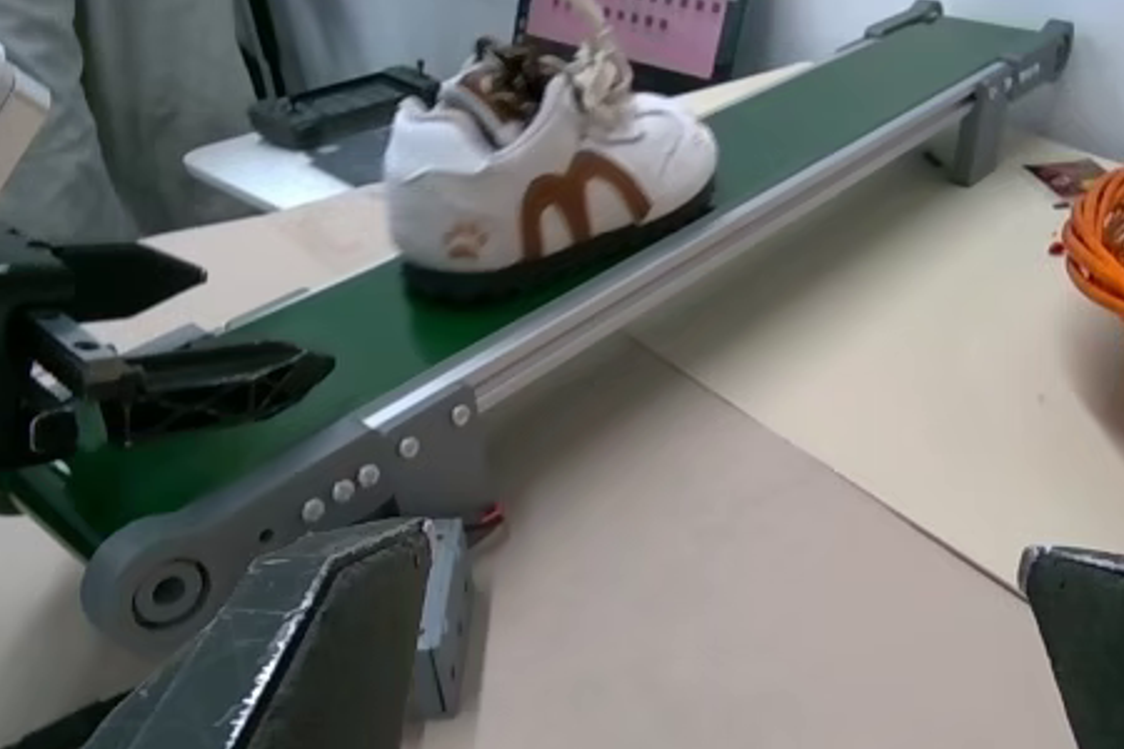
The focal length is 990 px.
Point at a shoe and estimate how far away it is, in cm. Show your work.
Position in the image: (543, 168)
Opposite edges: (402, 263), (631, 81)
Span in pixels = √((631 − 402)² + (263 − 81)²) = 293 px
Real span ≈ 11.0 cm
Distance = focal length × real span / span in pixels = 990 × 11.0 / 293 = 37.2 cm
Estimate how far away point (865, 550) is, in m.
0.356
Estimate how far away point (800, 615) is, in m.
0.331
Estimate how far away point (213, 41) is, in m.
1.011
